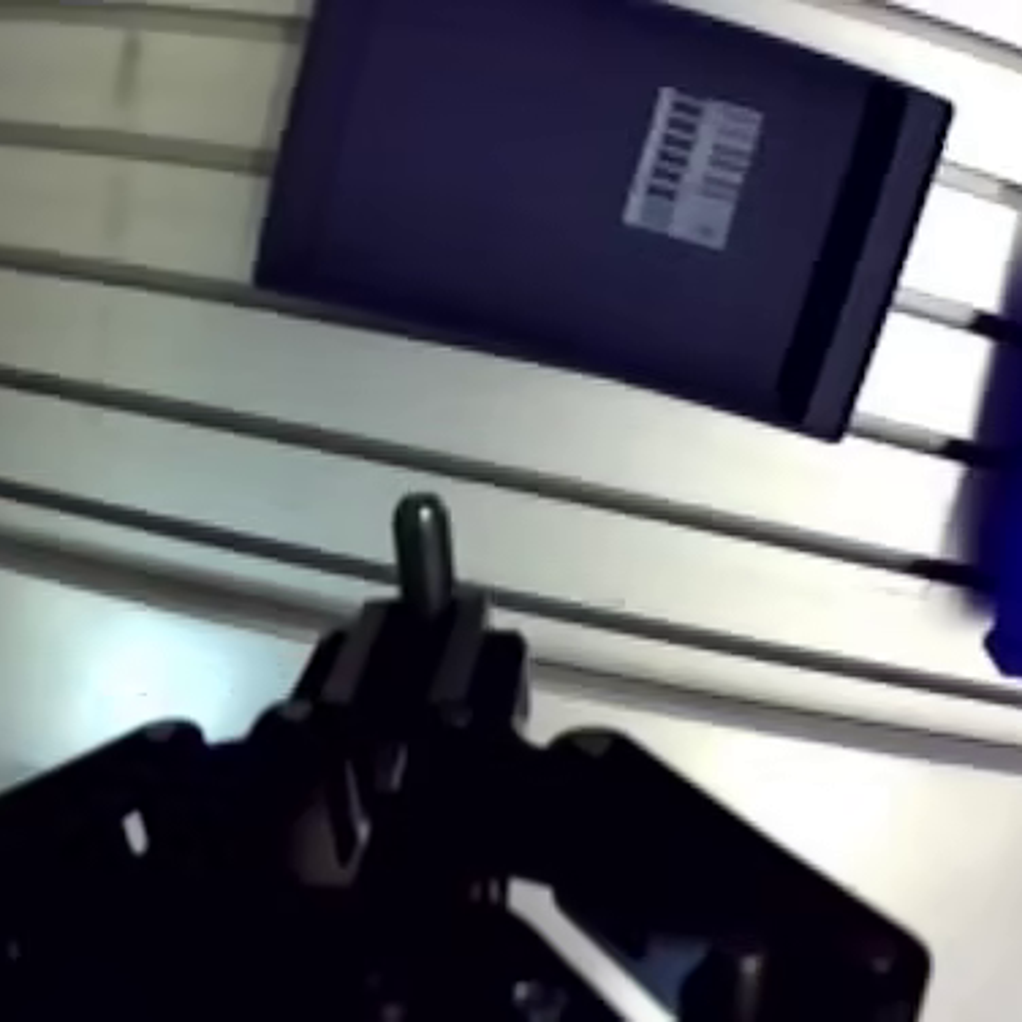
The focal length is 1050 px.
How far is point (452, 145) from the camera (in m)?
0.34
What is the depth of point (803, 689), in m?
0.43
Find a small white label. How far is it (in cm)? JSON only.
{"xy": [697, 153], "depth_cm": 33.7}
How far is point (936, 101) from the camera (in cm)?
30.7
